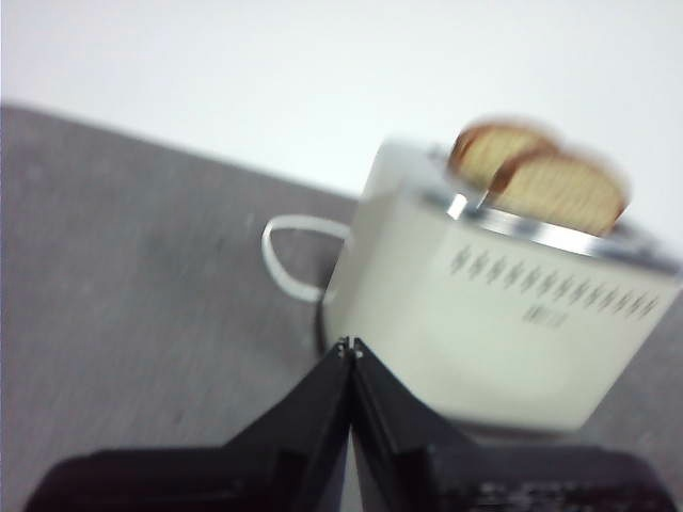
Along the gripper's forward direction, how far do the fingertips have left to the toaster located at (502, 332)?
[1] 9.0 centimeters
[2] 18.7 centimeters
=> [2] 18.7 centimeters
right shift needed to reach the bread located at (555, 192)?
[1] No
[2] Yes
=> [2] Yes
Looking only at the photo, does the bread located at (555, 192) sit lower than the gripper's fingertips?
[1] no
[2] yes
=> [1] no
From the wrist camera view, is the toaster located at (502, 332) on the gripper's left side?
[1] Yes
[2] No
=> [2] No
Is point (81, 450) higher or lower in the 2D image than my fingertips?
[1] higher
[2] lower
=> [2] lower
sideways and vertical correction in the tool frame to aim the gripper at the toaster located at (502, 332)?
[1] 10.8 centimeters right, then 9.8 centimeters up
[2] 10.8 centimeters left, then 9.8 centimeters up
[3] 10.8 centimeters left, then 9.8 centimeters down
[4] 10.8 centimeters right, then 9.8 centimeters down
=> [4] 10.8 centimeters right, then 9.8 centimeters down
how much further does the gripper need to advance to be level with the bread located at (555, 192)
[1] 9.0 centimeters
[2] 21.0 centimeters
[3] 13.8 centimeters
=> [2] 21.0 centimeters
